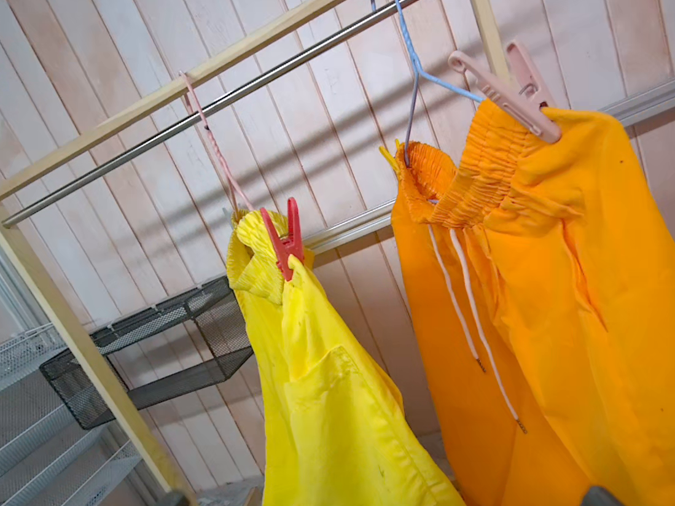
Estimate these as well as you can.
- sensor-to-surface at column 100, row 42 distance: 72.6 cm
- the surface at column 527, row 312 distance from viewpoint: 33.7 cm
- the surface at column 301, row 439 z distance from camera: 32.2 cm
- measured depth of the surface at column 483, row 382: 50.2 cm
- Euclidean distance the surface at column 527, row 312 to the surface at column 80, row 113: 77.8 cm
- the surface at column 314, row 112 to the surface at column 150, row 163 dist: 30.8 cm
